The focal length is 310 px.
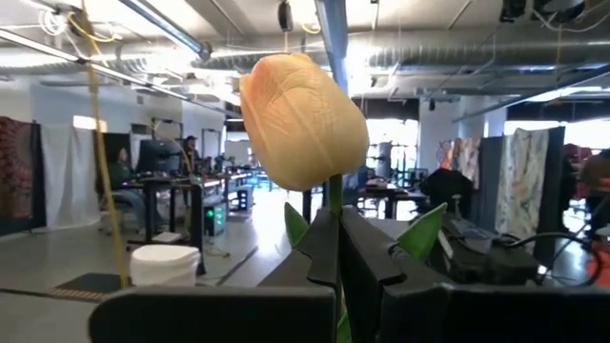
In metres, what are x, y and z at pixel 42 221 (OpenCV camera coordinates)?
(-3.956, 0.700, 4.559)

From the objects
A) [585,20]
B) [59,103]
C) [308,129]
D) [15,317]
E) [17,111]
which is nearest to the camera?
[308,129]

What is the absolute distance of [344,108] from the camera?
10.2 cm

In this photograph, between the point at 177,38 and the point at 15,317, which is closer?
the point at 15,317

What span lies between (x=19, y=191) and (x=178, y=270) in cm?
378.1

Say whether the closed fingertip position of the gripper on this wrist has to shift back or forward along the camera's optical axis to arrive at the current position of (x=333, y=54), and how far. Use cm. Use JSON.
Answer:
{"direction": "forward", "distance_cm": 290.3}

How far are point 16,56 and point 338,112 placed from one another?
19.764 ft

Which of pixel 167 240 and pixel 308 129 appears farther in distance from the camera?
pixel 167 240

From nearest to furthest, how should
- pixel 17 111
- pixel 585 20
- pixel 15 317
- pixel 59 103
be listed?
1. pixel 15 317
2. pixel 585 20
3. pixel 17 111
4. pixel 59 103

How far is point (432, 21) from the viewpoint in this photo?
12.294 ft

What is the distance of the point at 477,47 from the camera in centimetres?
373.9

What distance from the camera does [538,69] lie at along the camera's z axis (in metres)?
3.840

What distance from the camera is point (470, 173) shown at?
5.299m

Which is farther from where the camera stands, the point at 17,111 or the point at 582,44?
the point at 17,111

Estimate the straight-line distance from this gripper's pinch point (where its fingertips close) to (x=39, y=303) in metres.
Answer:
3.509

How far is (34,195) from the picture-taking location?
4.449 metres

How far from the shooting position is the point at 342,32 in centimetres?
255.1

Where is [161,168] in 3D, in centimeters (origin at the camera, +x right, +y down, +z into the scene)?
(-182.4, -8.1, 384.8)

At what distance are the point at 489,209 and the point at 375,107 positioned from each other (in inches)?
97.52

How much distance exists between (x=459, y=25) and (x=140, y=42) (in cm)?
432.6

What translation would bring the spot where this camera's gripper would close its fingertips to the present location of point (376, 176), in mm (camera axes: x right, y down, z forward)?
(803, 6, 3566)

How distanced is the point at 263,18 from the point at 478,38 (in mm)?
2656

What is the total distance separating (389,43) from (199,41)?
2.532m

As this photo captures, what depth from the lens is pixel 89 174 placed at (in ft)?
16.559

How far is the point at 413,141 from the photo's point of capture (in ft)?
17.640

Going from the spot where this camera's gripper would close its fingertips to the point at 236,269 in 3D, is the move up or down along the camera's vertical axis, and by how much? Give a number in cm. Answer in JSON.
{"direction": "down", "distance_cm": 102.5}

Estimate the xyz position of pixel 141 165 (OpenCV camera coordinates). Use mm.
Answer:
(-2020, -113, 3740)
